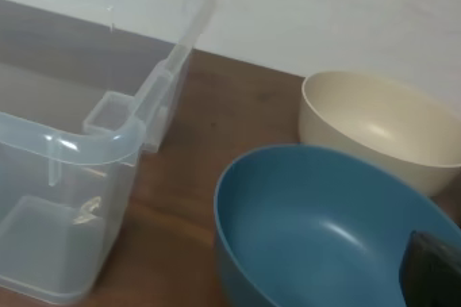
1. The cream bowl at [368, 118] sideways from the fingers: how far?
A: left 0.203 meters B: right 0.203 meters
B
2. would 0.23 meters of forward travel leave the gripper short of the cream bowl at [368, 118]
A: Yes B: No
A
3. Is the blue bowl at [319, 217] left or right of the gripper, and by how much?
A: right 0.105 meters B: left 0.105 meters
A
